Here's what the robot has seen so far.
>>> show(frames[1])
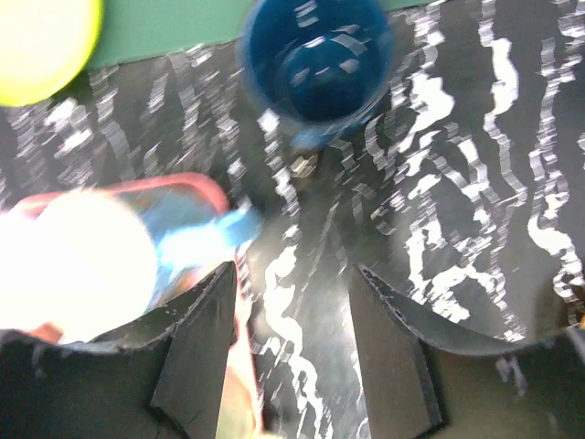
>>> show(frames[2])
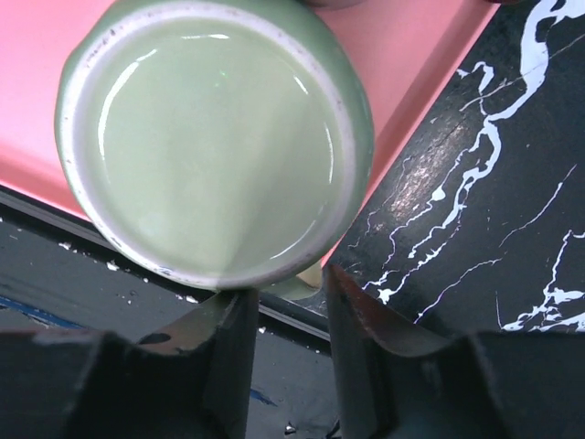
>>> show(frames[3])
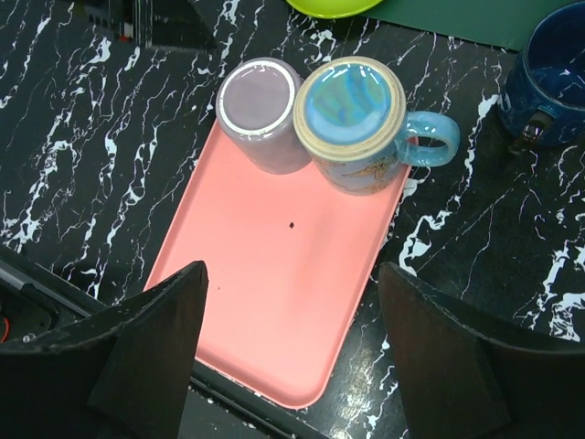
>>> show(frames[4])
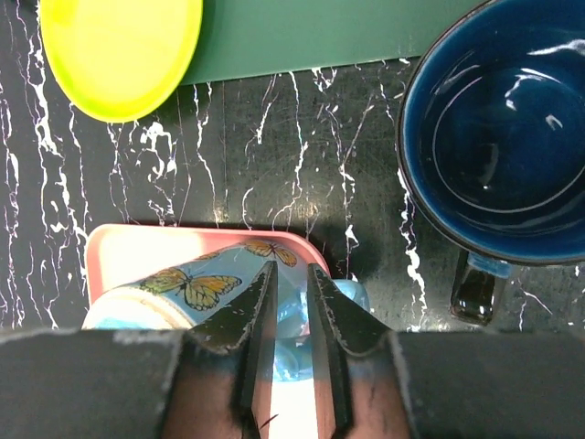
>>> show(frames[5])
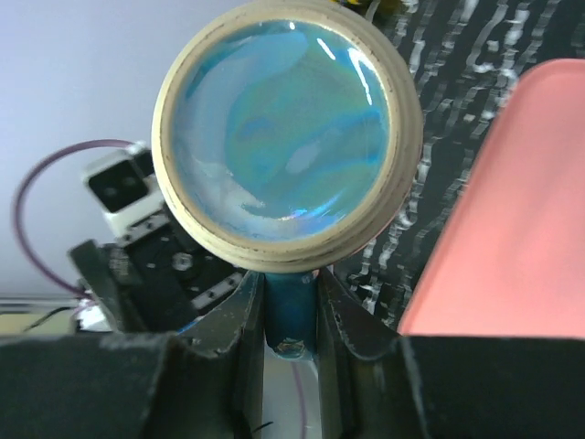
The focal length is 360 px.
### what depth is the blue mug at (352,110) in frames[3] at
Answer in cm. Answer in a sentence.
It's about 25.7 centimetres away.

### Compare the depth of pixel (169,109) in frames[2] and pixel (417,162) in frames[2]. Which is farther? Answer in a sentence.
Pixel (417,162) in frames[2] is deeper.

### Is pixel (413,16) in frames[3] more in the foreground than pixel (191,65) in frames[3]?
Yes

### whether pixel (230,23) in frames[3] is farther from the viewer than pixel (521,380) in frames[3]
Yes

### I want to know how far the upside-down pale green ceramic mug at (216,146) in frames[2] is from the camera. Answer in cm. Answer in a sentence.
Its depth is about 8.4 centimetres.

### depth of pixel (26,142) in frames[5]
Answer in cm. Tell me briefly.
61.2 centimetres or so.

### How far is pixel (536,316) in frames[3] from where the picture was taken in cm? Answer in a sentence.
The depth is 31.1 centimetres.

